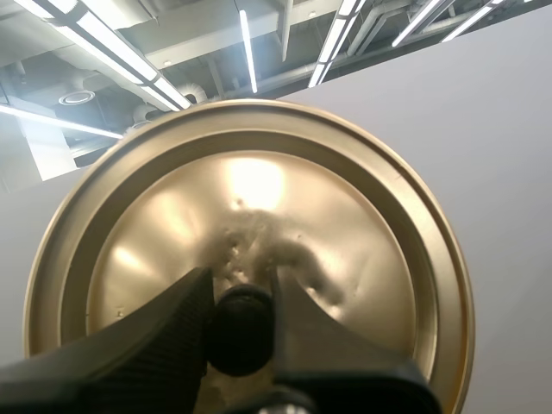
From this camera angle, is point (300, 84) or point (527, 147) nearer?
point (527, 147)

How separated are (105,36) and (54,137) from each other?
1847mm

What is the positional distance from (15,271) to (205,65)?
4303mm

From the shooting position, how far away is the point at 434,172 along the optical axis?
0.517 m

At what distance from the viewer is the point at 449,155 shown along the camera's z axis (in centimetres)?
51.4

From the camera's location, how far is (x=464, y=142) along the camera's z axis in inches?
20.18

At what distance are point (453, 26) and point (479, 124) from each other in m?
5.256

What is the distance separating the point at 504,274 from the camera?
0.541 metres

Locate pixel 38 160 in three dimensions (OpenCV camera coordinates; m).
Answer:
(-2.324, -0.432, 3.165)

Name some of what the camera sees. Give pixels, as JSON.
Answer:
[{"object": "lid", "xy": [361, 224]}]

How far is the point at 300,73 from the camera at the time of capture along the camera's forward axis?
4.667m

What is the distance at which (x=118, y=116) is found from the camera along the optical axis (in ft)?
13.015

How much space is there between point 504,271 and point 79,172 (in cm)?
68.7

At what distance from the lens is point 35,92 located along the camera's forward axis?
3238 millimetres

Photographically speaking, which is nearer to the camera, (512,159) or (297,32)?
(512,159)

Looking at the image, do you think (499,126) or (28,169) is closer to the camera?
(499,126)

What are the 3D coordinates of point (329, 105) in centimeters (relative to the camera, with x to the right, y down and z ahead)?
(7.0, -14.9, 49.8)

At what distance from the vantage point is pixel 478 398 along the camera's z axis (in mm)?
565
